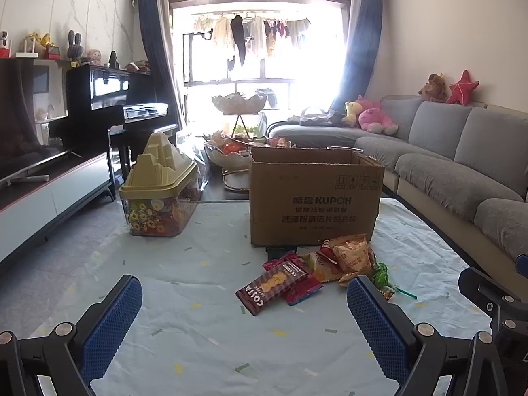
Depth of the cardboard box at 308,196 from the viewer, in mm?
~391 mm

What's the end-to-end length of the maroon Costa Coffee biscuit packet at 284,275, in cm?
~8.8 cm

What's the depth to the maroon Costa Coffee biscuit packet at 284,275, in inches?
~12.6 in

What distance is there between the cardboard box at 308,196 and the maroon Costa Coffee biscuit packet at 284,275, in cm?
~13.8 cm

